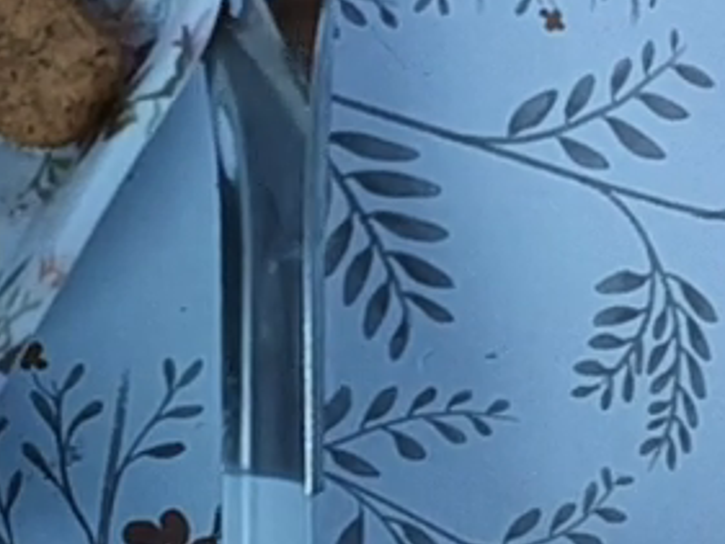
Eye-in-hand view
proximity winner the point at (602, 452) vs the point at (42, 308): the point at (42, 308)
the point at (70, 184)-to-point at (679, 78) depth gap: 2.9 centimeters
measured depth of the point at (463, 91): 12.8 centimeters
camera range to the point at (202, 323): 11.7 centimeters
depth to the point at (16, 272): 10.7 centimeters
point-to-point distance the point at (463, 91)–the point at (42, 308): 6.7 centimeters
